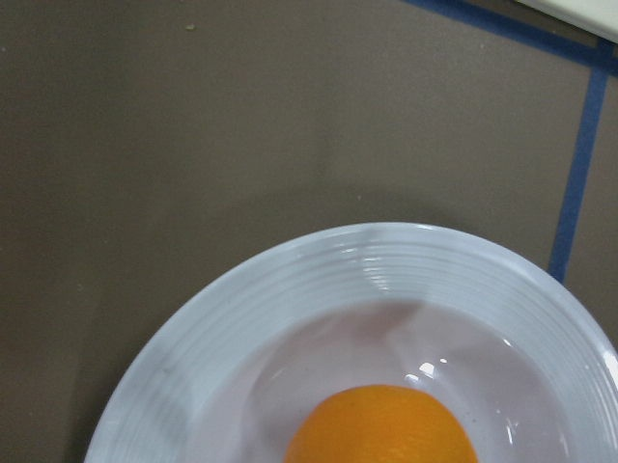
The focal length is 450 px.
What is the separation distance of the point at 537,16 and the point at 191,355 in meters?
0.217

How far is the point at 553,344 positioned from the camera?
17.9cm

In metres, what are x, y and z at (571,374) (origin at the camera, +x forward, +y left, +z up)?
(0.181, -0.106, -0.057)

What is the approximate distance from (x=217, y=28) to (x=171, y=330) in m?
0.127

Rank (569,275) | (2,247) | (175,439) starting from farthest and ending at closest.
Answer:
(569,275)
(2,247)
(175,439)

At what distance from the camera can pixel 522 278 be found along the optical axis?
0.175 meters

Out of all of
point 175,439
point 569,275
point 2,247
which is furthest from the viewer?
point 569,275

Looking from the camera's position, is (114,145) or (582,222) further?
(582,222)

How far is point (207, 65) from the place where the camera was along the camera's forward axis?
7.52 inches

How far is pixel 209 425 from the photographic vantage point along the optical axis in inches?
6.40

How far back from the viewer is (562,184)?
0.708ft

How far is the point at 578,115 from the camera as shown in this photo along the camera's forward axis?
0.712 feet

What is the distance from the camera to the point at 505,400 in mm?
193

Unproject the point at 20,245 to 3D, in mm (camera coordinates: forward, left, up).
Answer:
(179, 116, -5)

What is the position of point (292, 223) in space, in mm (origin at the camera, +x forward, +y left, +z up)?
(196, 7, 4)

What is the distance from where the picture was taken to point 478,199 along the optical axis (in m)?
0.209

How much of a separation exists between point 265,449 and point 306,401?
25mm

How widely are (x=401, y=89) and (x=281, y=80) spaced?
0.055 metres

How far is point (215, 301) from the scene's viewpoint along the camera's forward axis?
0.507ft

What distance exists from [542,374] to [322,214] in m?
0.112

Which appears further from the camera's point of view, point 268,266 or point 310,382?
point 310,382

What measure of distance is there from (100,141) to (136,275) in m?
0.057

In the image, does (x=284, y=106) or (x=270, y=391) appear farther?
(x=284, y=106)
